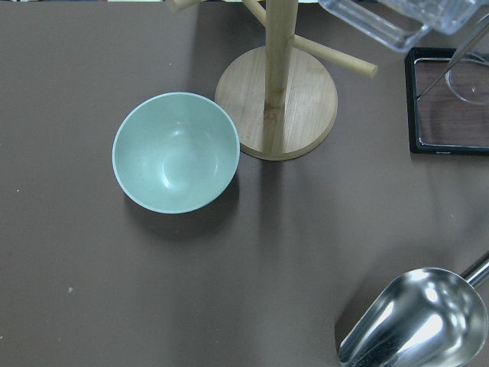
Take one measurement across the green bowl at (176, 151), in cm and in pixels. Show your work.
Physical span ≈ 13.5 cm
Edge pixels: (112, 159), (239, 147)
Apparent span = √((239 - 112)² + (159 - 147)²) = 128 px
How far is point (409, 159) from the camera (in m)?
0.42
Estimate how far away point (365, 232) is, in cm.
40.4
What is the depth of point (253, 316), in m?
0.39
